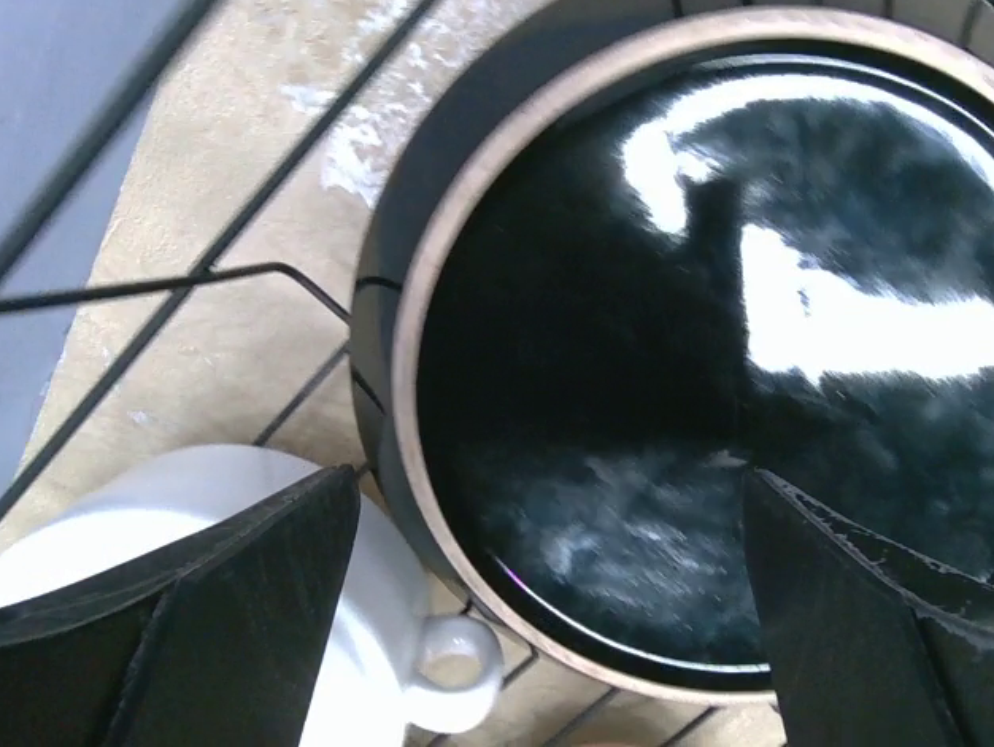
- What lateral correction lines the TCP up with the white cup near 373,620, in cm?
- Left: 4.0 centimetres
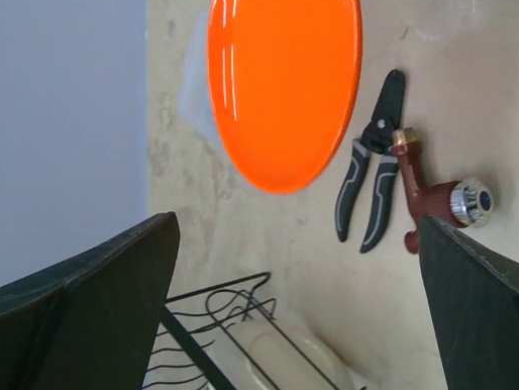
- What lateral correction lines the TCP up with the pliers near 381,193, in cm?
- Right: 6.5 centimetres
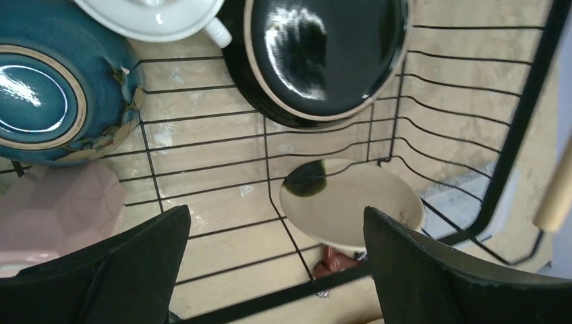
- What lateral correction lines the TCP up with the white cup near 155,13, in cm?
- Left: 8.0 centimetres
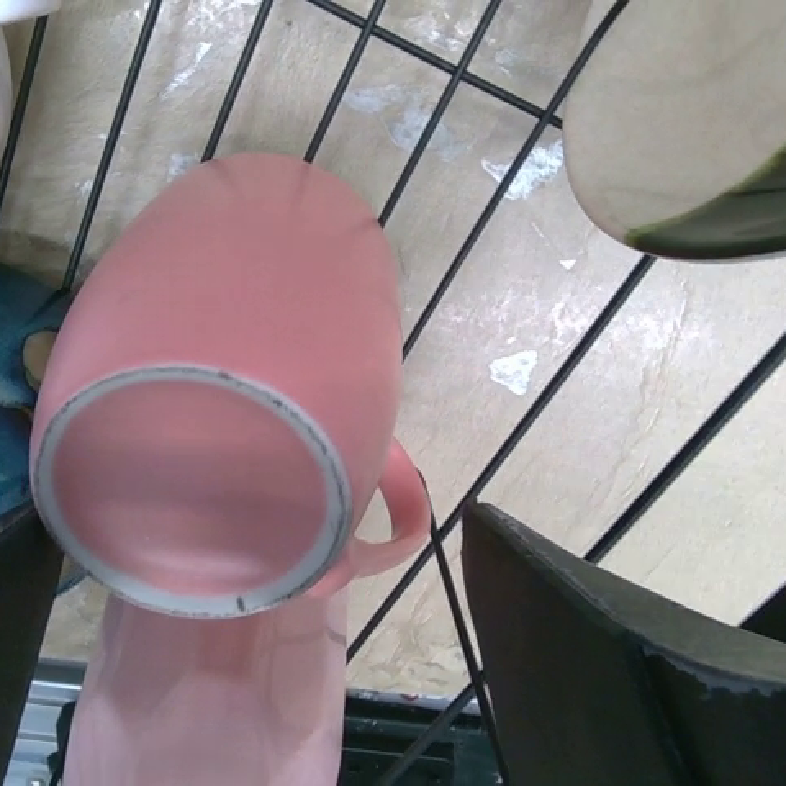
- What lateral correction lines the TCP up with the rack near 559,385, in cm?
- Right: 10.3 centimetres
